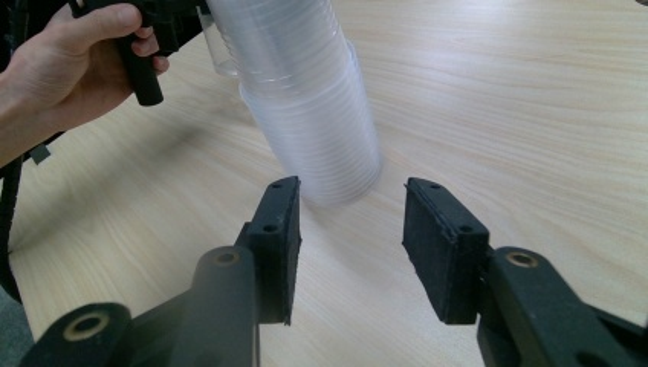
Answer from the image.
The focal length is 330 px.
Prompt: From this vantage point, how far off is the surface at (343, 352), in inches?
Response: 6.9 inches

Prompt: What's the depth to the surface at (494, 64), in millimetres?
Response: 279 millimetres

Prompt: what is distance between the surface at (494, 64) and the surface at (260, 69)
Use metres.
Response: 0.214 metres

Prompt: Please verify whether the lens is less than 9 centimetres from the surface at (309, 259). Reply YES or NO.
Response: NO

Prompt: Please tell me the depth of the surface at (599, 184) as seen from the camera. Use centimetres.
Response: 18.9 centimetres

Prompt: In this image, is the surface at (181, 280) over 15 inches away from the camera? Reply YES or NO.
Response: NO

